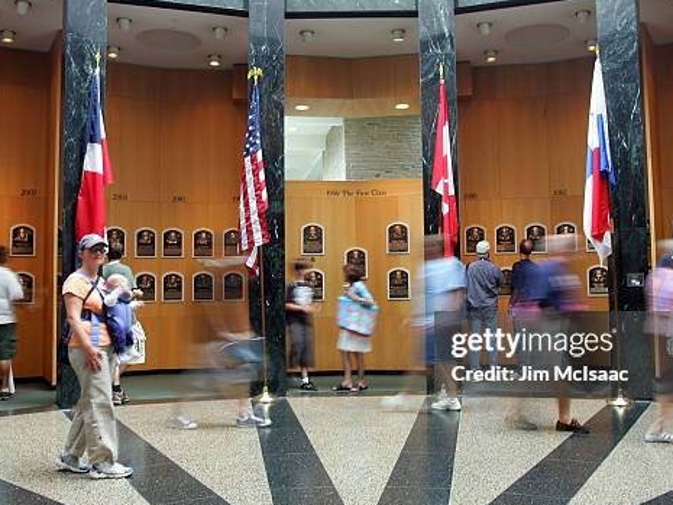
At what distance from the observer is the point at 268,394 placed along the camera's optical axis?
942cm

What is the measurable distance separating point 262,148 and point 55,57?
4084 mm

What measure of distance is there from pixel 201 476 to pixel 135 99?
8.97m

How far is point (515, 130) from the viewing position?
12977mm

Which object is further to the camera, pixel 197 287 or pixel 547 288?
pixel 197 287

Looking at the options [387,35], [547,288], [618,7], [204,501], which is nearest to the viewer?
[204,501]

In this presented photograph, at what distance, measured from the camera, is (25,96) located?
11957mm

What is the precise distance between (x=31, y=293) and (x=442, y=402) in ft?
23.7

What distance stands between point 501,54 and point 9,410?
9545mm

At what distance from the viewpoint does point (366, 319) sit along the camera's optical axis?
372 inches

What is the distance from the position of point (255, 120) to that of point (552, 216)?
233 inches

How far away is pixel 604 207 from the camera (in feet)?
29.6

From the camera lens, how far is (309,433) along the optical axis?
6.99 metres

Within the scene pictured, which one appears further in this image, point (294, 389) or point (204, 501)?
point (294, 389)

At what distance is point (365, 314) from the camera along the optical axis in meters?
9.44

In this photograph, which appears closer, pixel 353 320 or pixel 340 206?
pixel 353 320

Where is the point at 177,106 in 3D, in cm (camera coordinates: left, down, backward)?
(289, -266, -1291)

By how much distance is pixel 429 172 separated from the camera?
996cm

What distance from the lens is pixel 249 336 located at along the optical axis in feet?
23.8

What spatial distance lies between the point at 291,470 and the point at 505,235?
327 inches

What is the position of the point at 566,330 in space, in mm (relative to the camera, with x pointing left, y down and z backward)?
(-2227, 756, -6759)

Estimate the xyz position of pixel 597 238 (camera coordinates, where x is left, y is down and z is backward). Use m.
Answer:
(-3.36, -0.19, -9.01)

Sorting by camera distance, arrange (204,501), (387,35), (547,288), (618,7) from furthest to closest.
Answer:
(387,35) > (618,7) > (547,288) > (204,501)
